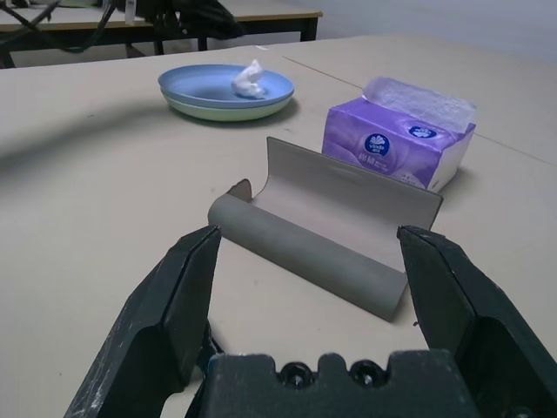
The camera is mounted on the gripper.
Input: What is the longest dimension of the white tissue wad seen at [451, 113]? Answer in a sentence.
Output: I make the white tissue wad seen at [451, 113] about 10.7 cm.
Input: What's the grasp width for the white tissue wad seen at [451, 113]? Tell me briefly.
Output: 2.8 cm
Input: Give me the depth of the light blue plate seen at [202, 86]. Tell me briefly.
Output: Around 53.5 cm.
